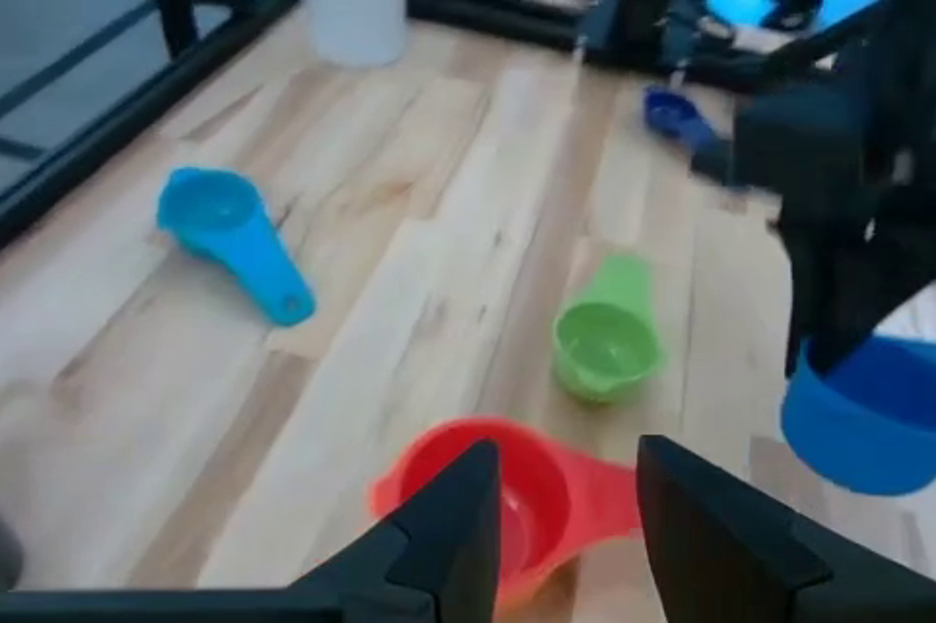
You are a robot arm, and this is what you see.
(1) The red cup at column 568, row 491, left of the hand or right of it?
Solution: right
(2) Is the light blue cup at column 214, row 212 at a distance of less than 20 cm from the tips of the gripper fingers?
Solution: No
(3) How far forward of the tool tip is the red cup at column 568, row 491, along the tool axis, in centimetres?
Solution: 15.5
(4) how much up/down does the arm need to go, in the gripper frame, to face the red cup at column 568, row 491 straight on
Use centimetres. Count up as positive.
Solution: -10.2
